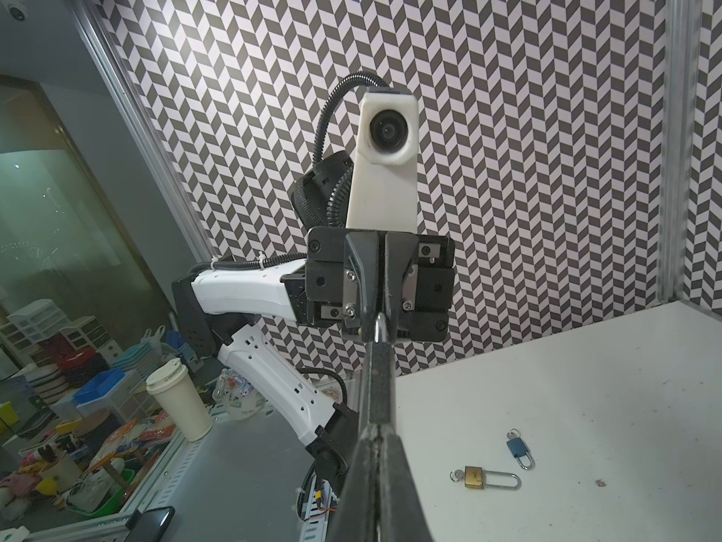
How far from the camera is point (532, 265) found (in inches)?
27.23

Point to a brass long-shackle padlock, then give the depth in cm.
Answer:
[483,479], 44.6 cm

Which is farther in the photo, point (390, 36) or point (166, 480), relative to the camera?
point (166, 480)

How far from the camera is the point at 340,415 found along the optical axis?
1.533 feet

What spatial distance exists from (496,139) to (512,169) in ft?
0.219

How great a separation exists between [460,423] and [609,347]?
1.134 feet

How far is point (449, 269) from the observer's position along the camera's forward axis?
0.666 ft

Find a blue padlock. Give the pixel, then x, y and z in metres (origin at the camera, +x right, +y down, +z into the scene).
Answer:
[517,448], at (0.255, 0.270, 0.470)

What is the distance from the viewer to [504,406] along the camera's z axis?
55.9 cm

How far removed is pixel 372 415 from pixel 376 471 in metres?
0.019

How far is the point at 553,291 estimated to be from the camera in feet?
2.333

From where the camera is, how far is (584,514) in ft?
1.213

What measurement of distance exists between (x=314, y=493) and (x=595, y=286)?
0.749 m

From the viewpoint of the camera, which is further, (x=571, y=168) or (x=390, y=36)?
(x=571, y=168)

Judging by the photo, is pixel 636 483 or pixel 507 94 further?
pixel 507 94

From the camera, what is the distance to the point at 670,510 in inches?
13.48

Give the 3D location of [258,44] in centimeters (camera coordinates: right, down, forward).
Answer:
(-18.5, -38.7, 58.0)

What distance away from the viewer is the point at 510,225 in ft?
2.178

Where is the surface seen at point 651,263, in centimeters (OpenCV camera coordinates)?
(67.6, -1.7, 68.2)
